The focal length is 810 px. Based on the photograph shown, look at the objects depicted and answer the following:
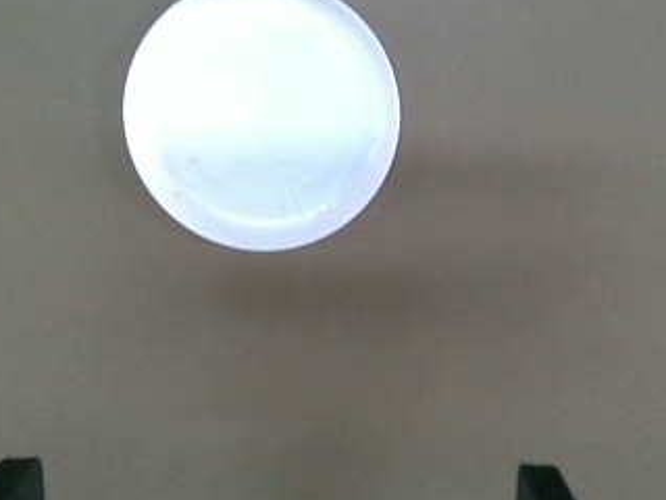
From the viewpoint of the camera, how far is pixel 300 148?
0.551 metres

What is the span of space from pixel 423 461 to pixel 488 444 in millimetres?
51

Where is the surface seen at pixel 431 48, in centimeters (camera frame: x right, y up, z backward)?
(6.7, 13.7, -53.9)

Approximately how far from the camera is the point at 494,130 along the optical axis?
0.555 m

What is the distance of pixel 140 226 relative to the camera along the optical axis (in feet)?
1.876

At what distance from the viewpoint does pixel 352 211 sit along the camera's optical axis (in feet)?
1.824

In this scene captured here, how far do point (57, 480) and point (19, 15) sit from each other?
0.346 metres

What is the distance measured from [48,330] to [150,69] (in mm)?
208

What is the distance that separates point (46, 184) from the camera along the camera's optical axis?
1.846ft

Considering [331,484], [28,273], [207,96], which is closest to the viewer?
[207,96]

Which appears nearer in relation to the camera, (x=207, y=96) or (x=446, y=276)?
(x=207, y=96)

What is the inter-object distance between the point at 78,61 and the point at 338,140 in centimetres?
18.4

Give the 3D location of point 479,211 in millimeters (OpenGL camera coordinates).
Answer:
(104, 28, -571)

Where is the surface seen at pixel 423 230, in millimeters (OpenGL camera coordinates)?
(64, 15, -575)

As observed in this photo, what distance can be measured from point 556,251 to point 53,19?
1.262 ft

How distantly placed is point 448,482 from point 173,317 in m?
0.245

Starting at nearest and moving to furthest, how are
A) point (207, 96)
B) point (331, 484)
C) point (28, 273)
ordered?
point (207, 96) → point (28, 273) → point (331, 484)

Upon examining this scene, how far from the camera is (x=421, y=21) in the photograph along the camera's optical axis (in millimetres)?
534

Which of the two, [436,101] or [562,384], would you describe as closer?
[436,101]

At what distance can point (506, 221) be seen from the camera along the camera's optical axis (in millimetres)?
573

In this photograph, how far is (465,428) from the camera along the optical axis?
24.34 inches

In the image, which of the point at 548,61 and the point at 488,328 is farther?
the point at 488,328

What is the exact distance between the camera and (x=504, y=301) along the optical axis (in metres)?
0.590
